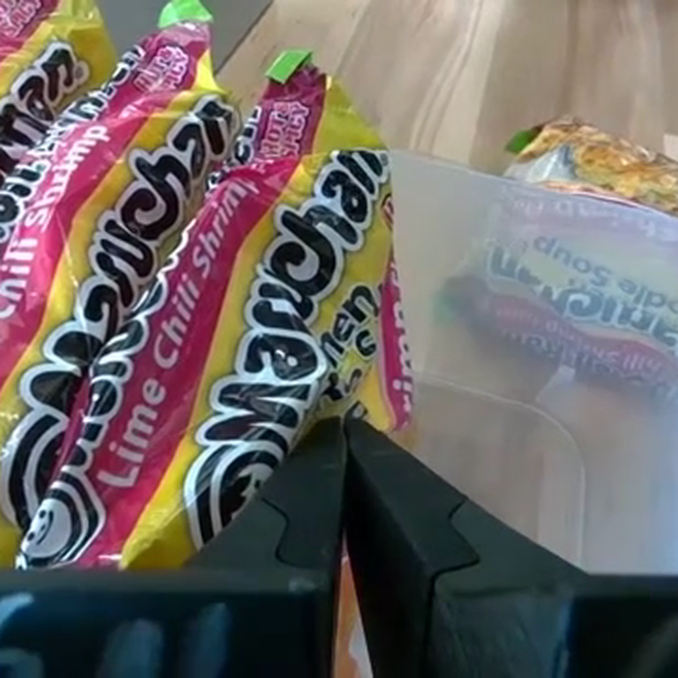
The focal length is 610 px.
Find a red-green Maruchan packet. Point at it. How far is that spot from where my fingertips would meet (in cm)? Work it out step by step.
Where the fingertips would meet: at (349, 451), depth ≈ 11.0 cm
Red-green Maruchan packet: at (243, 345), depth ≈ 9.6 cm
Ahead = object depth - fingertip depth = 9.6 - 11.0 = -1.4 cm
Right of the fingertips ≈ -1.8 cm
Down from the fingertips ≈ -1.9 cm
Straight-line distance = √(ahead² + right² + down²) = √((-1.4)² + (-1.8)² + (-1.9)²) = 3.0 cm
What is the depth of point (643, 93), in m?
0.314
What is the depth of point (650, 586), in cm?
3.5
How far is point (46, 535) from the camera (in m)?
0.083
